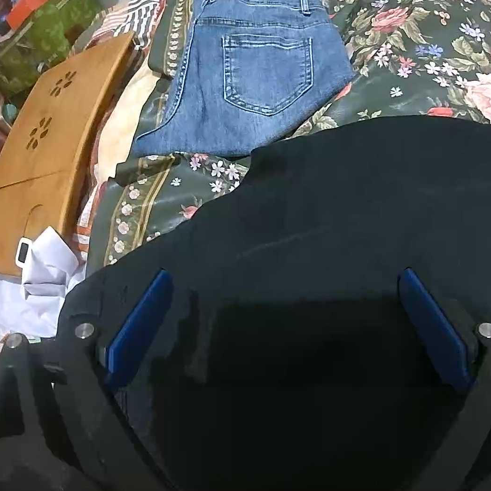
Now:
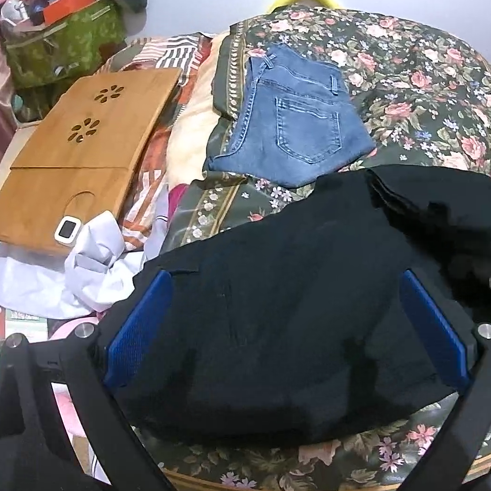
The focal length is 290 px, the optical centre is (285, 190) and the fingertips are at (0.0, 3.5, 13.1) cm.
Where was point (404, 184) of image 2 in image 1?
[380, 155]
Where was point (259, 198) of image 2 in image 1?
[194, 183]
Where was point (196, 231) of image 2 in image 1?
[118, 244]
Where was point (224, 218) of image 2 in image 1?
[149, 221]
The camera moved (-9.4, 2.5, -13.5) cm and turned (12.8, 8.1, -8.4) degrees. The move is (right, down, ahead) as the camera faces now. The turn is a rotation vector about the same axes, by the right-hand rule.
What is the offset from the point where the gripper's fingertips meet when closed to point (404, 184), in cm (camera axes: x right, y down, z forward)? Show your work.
Match in image 1: (380, 155)
Lens distortion: too large to triangulate
Depth by eye ≈ 27.9 cm
Right of the camera ≈ 12.1 cm
Down from the camera ≈ -0.6 cm
From the fingertips = (right, down, depth) - fingertips = (12.1, -0.6, 27.9) - (0.0, 3.5, 13.1) = (12.1, -4.1, 14.8) cm
Would the fingertips close on that exact spot? no
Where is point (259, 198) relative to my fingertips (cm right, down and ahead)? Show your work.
Match in image 1: (194, 183)
Lens distortion: small
Without the rotation = (194, 183) rotated by (-12.8, -8.1, 8.4) degrees = (142, 232)
Shift in x = 142 - 259 = -117 px
Pixels from centre = 142 - 285 = -143 px
Depth = (focal length * move right - pixels from centre * move ahead) / shift = (290 * (-9.4) - (-143) * (-13.5)) / (-117) = (-2726 - 1930.5) / (-117) = -4656.5 / (-117) = 39.8 cm
Right of the camera = (x - centre x) * depth / focal length = (259 - 285) * 39.8 / 290 = -3.6 cm
Down from the camera = (y - centre y) * depth / focal length = (198 - 190) * 39.8 / 290 = 1.1 cm
From the fingertips = (right, down, depth) - fingertips = (-3.6, 1.1, 39.8) - (0.0, 3.5, 13.1) = (-3.6, -2.4, 26.7) cm
Would the fingertips close on that exact spot? no
